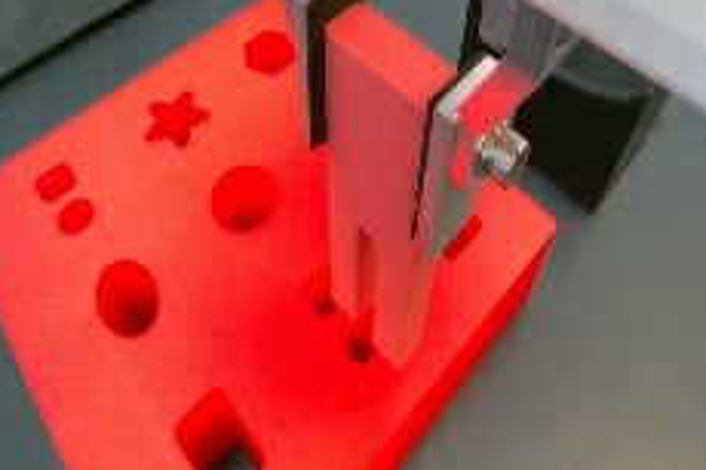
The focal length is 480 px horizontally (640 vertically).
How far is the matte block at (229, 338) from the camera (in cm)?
23.5
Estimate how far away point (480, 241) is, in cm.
24.2
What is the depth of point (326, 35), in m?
0.129
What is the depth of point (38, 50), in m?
0.372
